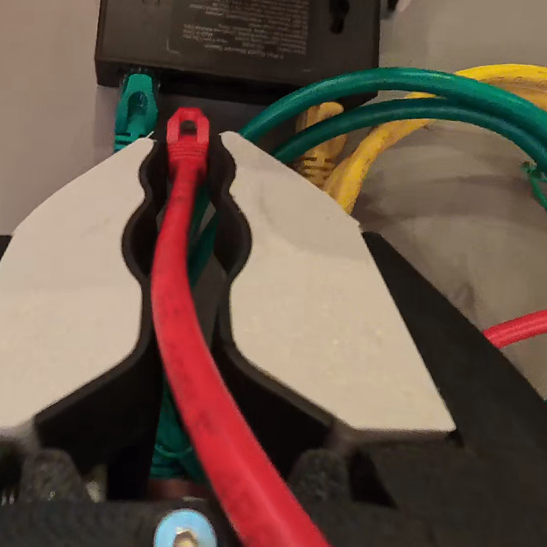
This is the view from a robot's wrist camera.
<question>Which of the two, the surface at (131,458) or the surface at (382,246), is further from the camera?</question>
<answer>The surface at (131,458).</answer>
<question>If I drew a straight line from the surface at (382,246) to the surface at (420,120), how long would it be in centimeters? Round it. Write numbers in words.</question>
<answer>Seven centimetres.</answer>
<question>What depth does the camera see the surface at (511,20) at in centimeters? Round it. Write numbers in words.</question>
<answer>Nineteen centimetres.</answer>
<question>What is the true 3D distance from the surface at (131,458) to the surface at (25,106) in centimeters? Round it. Write numbers in words.</question>
<answer>Eleven centimetres.</answer>
<question>how far is it the surface at (23,356) to the surface at (511,20)
(Unit: centimeters) Round it. Write numbers in words.</question>
<answer>Twenty centimetres.</answer>
